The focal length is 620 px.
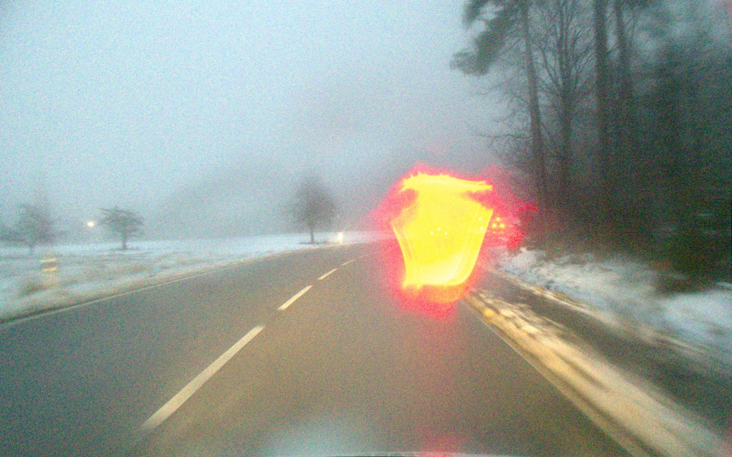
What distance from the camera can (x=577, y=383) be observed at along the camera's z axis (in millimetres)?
6299

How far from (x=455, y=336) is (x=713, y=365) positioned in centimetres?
328

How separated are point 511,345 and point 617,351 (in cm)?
153

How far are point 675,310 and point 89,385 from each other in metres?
10.1

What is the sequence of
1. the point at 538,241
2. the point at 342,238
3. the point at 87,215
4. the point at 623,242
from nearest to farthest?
the point at 87,215, the point at 623,242, the point at 538,241, the point at 342,238

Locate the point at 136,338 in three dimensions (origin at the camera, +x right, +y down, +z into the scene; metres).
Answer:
(-2.97, 1.37, 7.76)

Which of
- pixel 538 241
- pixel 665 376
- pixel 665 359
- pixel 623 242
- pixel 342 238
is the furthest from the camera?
pixel 342 238

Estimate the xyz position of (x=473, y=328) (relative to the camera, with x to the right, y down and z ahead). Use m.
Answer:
(1.58, 1.54, 9.58)

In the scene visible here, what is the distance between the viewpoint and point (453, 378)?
6281 millimetres

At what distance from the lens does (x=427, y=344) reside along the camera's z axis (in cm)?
803

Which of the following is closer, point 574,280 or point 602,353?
point 602,353

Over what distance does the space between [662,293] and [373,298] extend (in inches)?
238

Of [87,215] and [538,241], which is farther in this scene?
[538,241]

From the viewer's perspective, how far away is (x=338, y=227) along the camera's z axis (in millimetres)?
48161

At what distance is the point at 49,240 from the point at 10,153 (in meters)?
1.62

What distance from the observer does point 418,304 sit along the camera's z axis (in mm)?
12379

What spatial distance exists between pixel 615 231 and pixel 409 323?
15143 millimetres

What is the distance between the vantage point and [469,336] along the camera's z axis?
8731 millimetres

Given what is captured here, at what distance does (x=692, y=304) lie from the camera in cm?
1115

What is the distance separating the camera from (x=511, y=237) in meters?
37.5

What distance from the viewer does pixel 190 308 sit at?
34.5ft

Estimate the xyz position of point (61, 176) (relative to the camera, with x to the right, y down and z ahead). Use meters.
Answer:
(-5.79, -0.86, 11.48)

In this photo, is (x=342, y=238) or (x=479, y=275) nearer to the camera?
(x=479, y=275)
